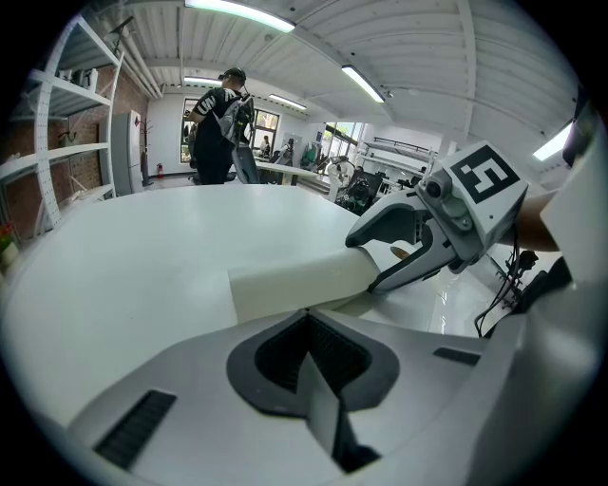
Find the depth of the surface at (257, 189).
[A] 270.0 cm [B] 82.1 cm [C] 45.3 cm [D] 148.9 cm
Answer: [C]
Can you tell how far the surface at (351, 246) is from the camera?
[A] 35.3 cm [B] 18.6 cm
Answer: [B]
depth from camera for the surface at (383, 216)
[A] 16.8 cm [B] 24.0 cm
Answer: [A]
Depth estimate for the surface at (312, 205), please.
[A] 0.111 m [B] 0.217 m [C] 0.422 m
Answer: [C]
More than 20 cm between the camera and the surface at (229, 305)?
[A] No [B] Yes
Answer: [A]
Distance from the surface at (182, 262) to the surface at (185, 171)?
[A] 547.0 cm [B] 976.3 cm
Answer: [A]
